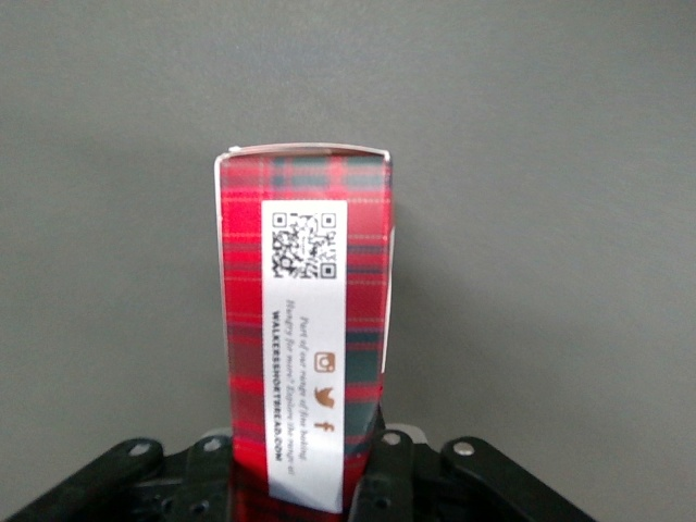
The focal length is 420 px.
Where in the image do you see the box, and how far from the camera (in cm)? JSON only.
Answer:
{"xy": [305, 337], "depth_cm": 10.0}

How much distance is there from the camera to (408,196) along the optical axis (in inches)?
8.69

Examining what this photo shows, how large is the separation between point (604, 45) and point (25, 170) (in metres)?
0.30

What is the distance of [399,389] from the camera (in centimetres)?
24.1

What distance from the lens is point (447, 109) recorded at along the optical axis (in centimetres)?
21.3

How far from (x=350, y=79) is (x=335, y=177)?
14.2cm

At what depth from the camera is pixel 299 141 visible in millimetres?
216

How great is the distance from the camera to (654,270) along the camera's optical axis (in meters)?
0.23

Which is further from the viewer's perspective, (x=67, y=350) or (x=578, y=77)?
(x=67, y=350)

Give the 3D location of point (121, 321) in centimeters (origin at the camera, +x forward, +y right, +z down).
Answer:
(23.5, -12.9, 3.1)

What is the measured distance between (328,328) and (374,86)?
155 mm

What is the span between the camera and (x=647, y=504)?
0.25 meters

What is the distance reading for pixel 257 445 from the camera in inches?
4.03

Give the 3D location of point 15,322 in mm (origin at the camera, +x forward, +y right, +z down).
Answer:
(236, -189, 31)

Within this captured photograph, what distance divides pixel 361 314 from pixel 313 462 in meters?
0.04

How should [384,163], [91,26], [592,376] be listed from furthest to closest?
1. [592,376]
2. [91,26]
3. [384,163]

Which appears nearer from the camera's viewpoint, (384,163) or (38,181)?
(384,163)

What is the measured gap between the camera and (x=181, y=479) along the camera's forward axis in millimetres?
104
